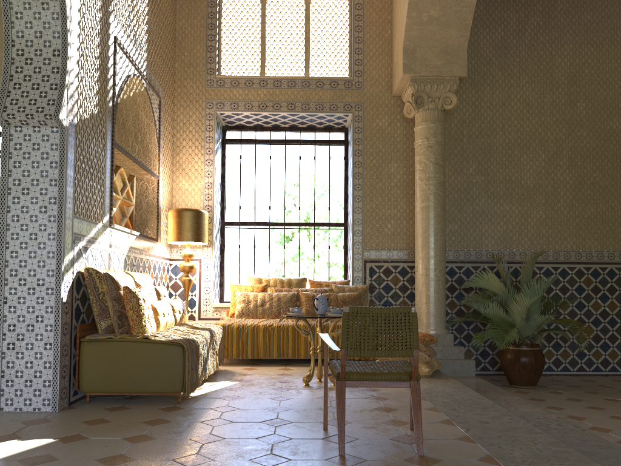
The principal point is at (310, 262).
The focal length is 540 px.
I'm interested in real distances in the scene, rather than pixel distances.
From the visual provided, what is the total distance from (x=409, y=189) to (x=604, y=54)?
16.4 feet

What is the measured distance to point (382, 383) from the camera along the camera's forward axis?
460 cm

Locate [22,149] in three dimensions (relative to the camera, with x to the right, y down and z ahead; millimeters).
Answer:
(-3160, -1245, 5897)

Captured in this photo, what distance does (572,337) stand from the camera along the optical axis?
10.9 meters

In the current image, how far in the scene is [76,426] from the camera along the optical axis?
520cm

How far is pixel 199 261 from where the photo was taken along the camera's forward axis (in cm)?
1086

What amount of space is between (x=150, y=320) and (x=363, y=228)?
5511 mm

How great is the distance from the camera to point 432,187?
397 inches

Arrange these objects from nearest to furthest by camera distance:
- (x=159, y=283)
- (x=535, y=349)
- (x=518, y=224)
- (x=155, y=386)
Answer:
1. (x=155, y=386)
2. (x=535, y=349)
3. (x=159, y=283)
4. (x=518, y=224)

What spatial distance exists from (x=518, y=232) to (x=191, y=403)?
304 inches

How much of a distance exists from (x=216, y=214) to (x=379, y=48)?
15.9ft

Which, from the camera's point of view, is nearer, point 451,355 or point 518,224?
point 451,355

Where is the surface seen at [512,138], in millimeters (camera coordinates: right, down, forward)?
(4176, -2587, 11119)

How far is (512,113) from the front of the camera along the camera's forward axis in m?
11.1

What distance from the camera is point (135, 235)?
8.50 meters

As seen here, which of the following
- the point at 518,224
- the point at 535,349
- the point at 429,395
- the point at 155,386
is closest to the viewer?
the point at 155,386

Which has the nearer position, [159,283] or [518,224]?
[159,283]

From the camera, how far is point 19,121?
19.1 feet

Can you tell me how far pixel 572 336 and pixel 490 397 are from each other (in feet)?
14.0

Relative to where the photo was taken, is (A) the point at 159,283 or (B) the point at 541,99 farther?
(B) the point at 541,99

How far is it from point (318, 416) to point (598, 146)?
8.98 metres

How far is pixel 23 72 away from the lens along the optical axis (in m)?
5.91

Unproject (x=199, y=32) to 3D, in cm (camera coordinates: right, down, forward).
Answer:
(-230, -476, 1110)
